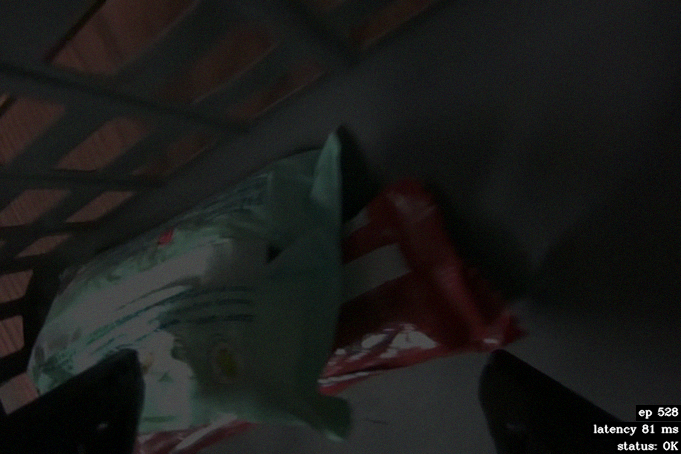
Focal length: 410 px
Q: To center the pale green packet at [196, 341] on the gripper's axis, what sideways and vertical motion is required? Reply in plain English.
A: The alignment correction needed for the pale green packet at [196, 341] in the gripper's frame is 2.4 centimeters to the left and 1.0 centimeters up.
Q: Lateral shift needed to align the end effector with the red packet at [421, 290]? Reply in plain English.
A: The lateral shift required before the jaws line up with the red packet at [421, 290] is 2.8 centimeters to the right.
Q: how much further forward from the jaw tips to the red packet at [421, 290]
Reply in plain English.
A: To be level with the red packet at [421, 290], the gripper must still advance 1.1 centimeters.
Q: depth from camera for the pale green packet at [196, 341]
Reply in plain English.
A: The depth of the pale green packet at [196, 341] is 9.0 centimeters.
